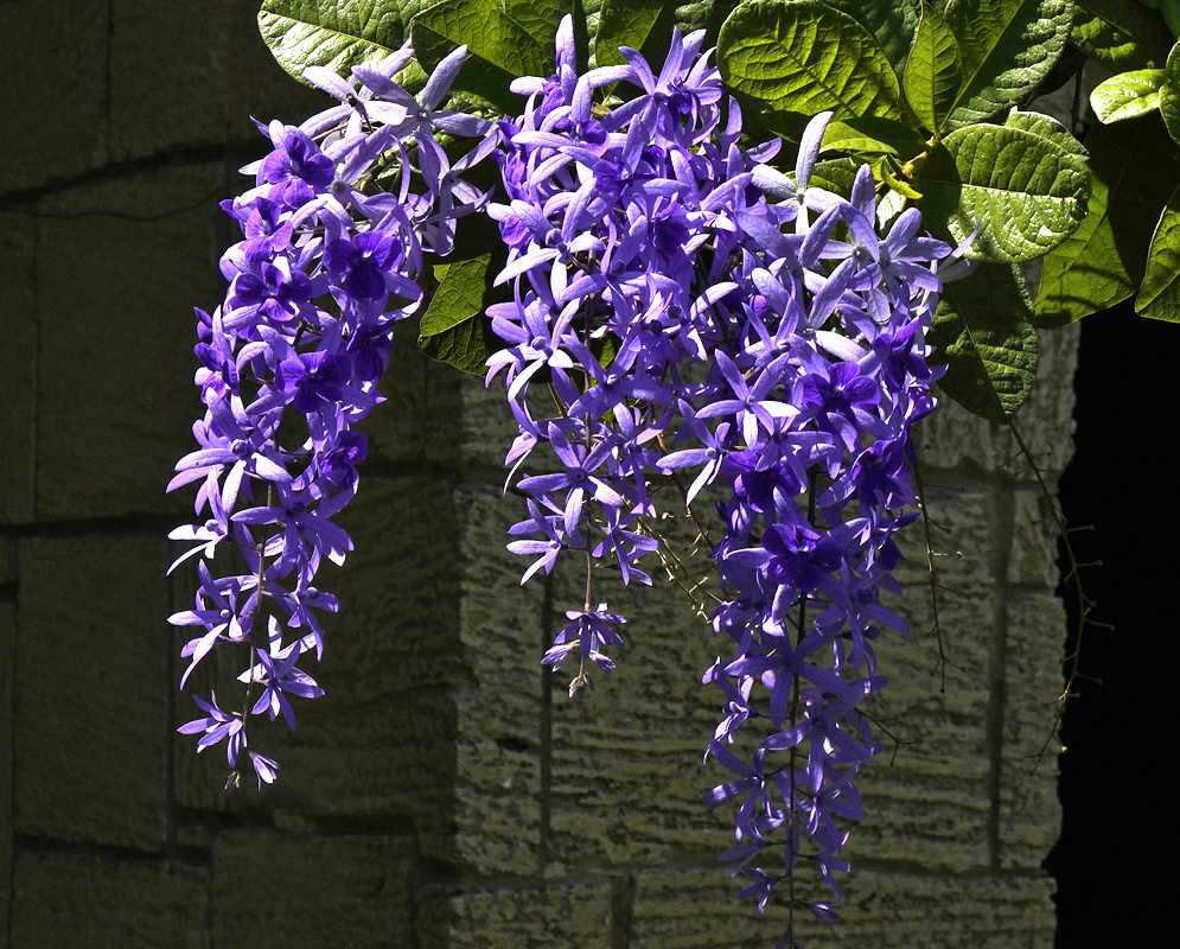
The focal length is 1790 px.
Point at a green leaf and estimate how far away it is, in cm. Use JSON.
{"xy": [1003, 191], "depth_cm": 89.6}
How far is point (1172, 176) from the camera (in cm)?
100.1
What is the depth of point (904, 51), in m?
0.934
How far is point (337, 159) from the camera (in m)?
0.863
